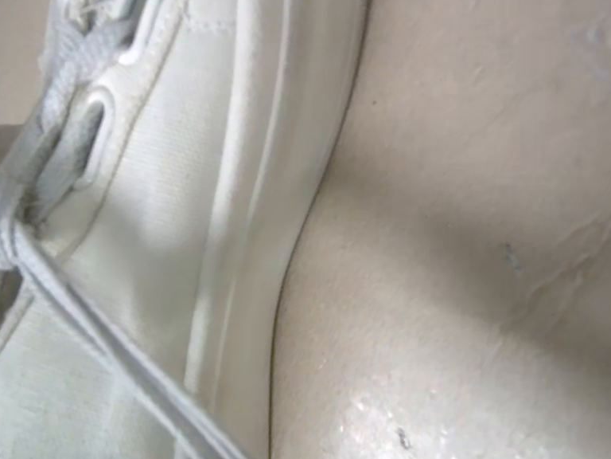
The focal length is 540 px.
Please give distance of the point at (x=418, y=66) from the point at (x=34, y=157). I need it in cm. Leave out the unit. 9.6
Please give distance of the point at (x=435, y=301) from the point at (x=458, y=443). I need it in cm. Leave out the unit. 3.3
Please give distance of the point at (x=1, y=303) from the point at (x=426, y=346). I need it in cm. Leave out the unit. 10.3
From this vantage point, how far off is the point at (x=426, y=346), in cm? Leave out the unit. 14.0
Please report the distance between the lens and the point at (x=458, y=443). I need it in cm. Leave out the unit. 13.6
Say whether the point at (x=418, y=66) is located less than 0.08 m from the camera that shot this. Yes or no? No
